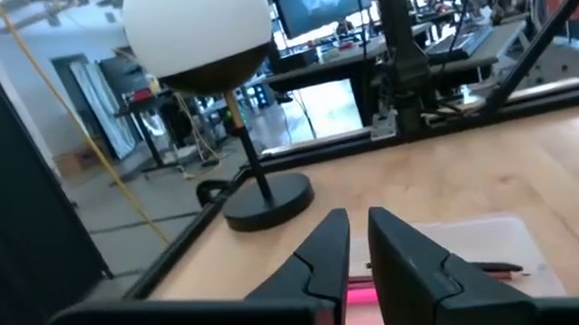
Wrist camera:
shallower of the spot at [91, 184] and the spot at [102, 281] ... spot at [102, 281]
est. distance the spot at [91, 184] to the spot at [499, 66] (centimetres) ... 576
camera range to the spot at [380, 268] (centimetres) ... 9
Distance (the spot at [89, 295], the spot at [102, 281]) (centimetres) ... 14
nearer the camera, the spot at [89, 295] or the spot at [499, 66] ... spot at [499, 66]
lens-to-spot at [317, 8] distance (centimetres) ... 131
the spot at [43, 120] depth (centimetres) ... 491
